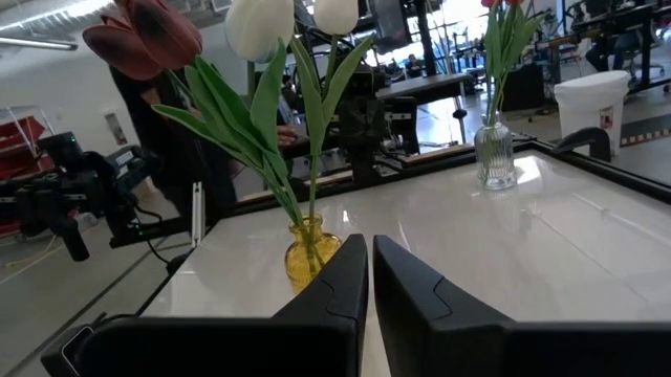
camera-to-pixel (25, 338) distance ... 223 cm.
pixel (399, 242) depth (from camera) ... 51 cm.
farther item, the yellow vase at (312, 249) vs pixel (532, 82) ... Pixel (532, 82).
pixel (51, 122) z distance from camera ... 450 cm.
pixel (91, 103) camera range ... 455 cm.
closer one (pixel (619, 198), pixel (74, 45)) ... Pixel (619, 198).
